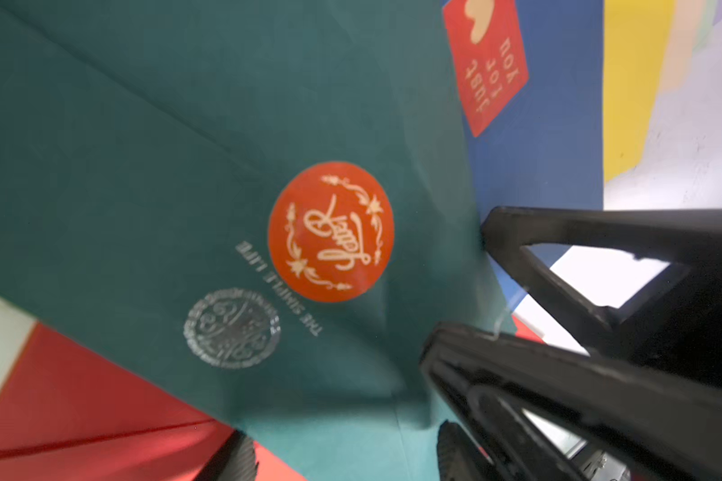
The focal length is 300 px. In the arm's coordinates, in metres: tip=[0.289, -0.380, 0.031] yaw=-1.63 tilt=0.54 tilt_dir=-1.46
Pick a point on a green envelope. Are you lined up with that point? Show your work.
Green envelope: pixel (162, 164)
Spot straight below the gripper: (340, 414)
Gap right in the picture ≈ -0.037 m
Gap up in the picture ≈ 0.077 m
Picture right, in the arm's axes = (cos(yaw), sin(yaw)) = (cos(-1.63), sin(-1.63)) = (-0.059, -0.998)
Picture up, in the arm's axes = (-sin(yaw), cos(yaw)) = (0.998, -0.059)
Move = gap right × picture right + gap up × picture up = -0.037 × (-0.059, -0.998) + 0.077 × (0.998, -0.059) = (0.079, 0.032) m
Goal = tip + move = (0.289, -0.380) + (0.079, 0.032) = (0.368, -0.348) m
Length of the move = √(0.079² + 0.032²) = 0.085 m
Lined up (within 0.02 m)? 0.085 ≥ 0.02, so no
